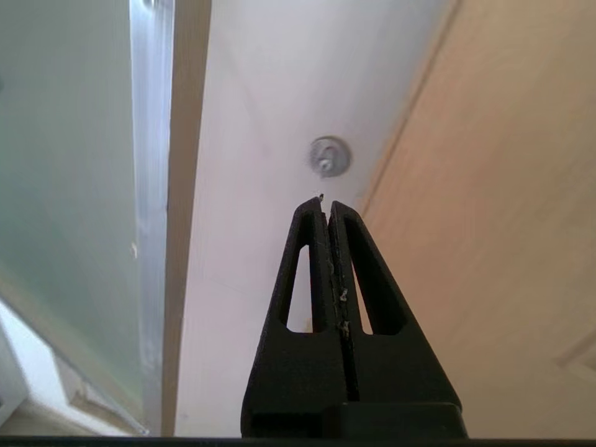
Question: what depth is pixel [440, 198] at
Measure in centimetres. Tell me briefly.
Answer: The estimated depth of pixel [440, 198] from the camera is 30.6 cm.

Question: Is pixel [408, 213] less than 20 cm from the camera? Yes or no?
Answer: no

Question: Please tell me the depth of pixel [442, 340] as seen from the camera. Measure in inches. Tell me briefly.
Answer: Measured from the camera, pixel [442, 340] is 15.2 in away.

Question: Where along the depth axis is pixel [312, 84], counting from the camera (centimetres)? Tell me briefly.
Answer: The z-distance from the camera to pixel [312, 84] is 46.5 cm.

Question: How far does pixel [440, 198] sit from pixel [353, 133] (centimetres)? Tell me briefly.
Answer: The segment joining pixel [353, 133] and pixel [440, 198] has a length of 20.1 cm.

